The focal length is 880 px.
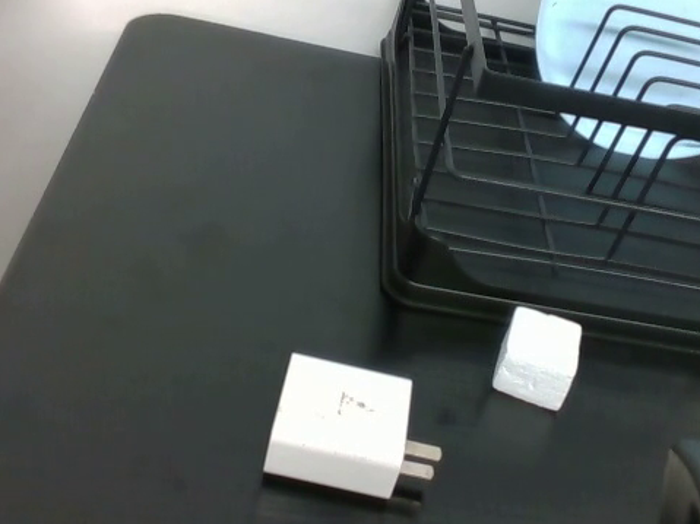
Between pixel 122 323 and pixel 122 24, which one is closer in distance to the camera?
pixel 122 323

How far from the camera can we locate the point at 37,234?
1.562 feet

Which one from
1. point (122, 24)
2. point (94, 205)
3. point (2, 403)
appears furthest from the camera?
point (122, 24)

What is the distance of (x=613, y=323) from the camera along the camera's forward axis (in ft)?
1.597

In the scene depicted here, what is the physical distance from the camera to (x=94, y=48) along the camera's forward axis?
770 millimetres

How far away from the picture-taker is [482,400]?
0.439 meters

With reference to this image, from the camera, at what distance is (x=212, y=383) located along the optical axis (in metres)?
0.416

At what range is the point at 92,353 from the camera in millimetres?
417

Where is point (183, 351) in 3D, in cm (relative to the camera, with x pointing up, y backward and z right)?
(-4.3, -42.9, -8.0)

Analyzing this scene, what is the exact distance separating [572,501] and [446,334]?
0.374 ft

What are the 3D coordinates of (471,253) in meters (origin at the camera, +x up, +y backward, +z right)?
(0.005, -0.487, 0.067)

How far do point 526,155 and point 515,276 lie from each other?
14.2 centimetres

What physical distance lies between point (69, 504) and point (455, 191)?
0.985ft

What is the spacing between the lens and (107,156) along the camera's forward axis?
54.3cm

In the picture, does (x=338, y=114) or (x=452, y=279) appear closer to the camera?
(x=452, y=279)

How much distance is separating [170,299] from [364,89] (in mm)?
288

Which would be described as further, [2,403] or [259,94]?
[259,94]

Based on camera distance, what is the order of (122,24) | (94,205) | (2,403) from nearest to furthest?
(2,403), (94,205), (122,24)

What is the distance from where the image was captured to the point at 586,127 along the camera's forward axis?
0.648 meters

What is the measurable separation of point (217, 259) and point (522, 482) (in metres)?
0.203

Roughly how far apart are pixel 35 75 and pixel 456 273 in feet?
1.568

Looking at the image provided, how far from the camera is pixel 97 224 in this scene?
492 millimetres

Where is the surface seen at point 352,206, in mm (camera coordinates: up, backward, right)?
(35, -552, 2)
